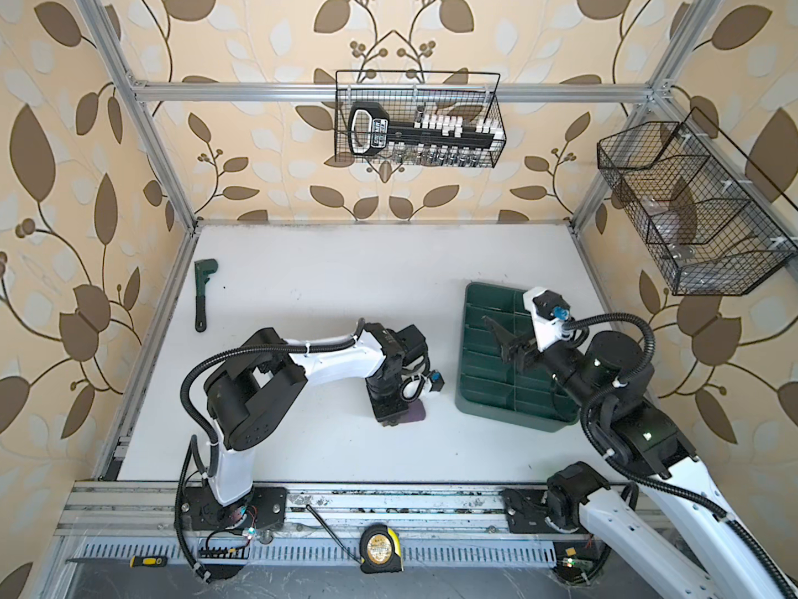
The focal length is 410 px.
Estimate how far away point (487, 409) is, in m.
0.794
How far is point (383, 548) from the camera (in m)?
0.686
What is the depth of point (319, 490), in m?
0.782
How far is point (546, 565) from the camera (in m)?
0.706
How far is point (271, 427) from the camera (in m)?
0.502
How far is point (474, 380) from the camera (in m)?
0.840
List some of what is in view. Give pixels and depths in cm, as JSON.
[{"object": "yellow black tape measure", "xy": [380, 547], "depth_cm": 68.6}, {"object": "green handled tool", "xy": [200, 296], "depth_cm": 105.3}]
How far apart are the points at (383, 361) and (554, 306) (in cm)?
26.0
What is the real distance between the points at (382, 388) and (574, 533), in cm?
42.3
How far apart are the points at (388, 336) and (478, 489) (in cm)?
37.4
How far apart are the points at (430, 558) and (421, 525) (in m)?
0.050
